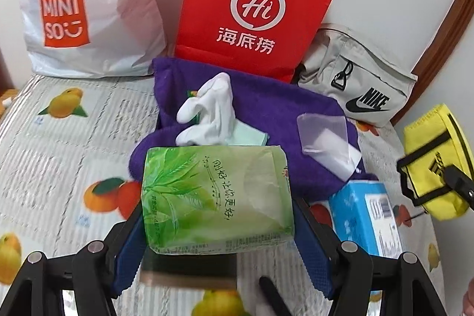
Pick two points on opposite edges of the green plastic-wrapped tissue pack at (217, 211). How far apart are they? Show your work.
Real size ~ 5.3 cm
Edges: (215, 145), (219, 253)
Size in pixels = sqrt((219 - 215)**2 + (253 - 145)**2) = 108 px
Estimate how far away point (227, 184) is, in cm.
10.5
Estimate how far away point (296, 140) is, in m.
0.365
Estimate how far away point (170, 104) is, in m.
0.305
